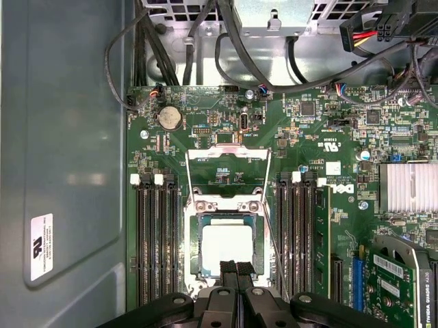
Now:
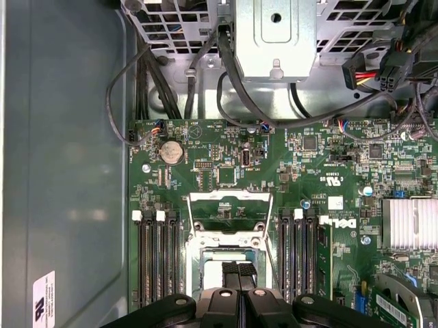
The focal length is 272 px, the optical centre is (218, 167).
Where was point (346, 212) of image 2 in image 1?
[344, 178]
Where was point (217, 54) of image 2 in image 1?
[215, 21]
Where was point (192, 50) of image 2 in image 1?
[190, 16]
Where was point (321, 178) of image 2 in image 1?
[319, 144]
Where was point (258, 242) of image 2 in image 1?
[256, 207]
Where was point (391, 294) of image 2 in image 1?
[388, 252]
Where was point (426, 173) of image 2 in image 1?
[422, 139]
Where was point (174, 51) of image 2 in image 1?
[173, 18]
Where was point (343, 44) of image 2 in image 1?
[340, 9]
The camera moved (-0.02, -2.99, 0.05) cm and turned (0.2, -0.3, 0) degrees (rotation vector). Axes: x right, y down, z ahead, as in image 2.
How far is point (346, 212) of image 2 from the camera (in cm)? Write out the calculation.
In image 1: (344, 178)
Lens distortion: small
Corrected for the turn = (344, 178) rotated by (-0.2, 0.3, 0) degrees = (346, 179)
Disparity in y = 179 − 212 = -33 px
Pixels from centre = 179 − 167 = 12 px
Depth = (focal length × move down − pixels from centre × move ahead) ÷ disparity = (272 × (-2.99) − 12 × 0.05) ÷ (-33) = (-813.28 − 0.6) ÷ (-33) = -813.88 ÷ (-33) = 24.7 cm
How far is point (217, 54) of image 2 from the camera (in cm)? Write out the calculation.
In image 1: (215, 21)
Lens distortion: small
Corrected for the turn = (215, 21) rotated by (-0.2, 0.3, 0) degrees = (216, 22)
Disparity in y = 22 − 54 = -32 px
Pixels from centre = 22 − 167 = -145 px
Depth = (focal length × move down − pixels from centre × move ahead) ÷ disparity = (272 × (-2.99) − (-145) × 0.05) ÷ (-32) = (-813.28 − (-7.25)) ÷ (-32) = -806.03 ÷ (-32) = 25.2 cm
